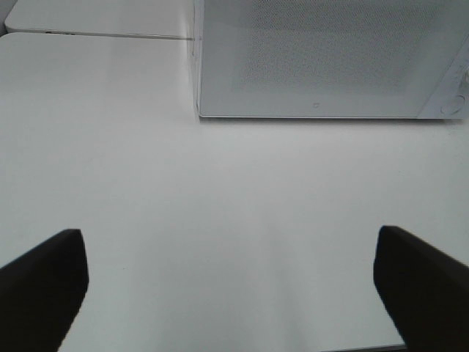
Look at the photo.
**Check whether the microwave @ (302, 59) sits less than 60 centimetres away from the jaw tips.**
Yes.

